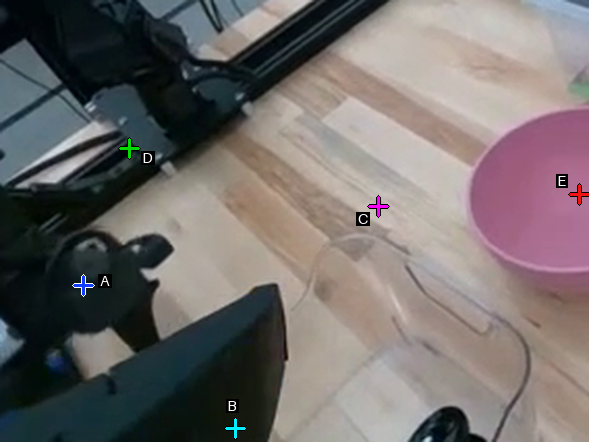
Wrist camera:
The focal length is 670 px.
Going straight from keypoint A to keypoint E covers 35 centimeters.
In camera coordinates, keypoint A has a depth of 47 centimeters.
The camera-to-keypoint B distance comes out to 9 centimeters.
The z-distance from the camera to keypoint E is 49 centimeters.
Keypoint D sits 80 centimeters from the camera.
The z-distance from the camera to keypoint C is 60 centimeters.
